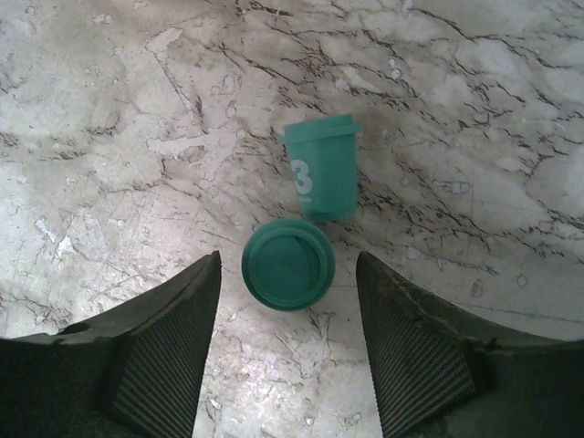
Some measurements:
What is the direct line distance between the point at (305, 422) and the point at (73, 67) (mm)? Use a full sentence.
The segment joining the point at (305, 422) and the point at (73, 67) has a length of 213 mm.
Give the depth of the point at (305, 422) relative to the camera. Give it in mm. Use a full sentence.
In this image, the depth of the point at (305, 422) is roughly 181 mm.
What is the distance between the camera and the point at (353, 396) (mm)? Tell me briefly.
The point at (353, 396) is at a depth of 180 mm.
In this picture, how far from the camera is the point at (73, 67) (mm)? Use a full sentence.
Measured from the camera, the point at (73, 67) is 177 mm away.
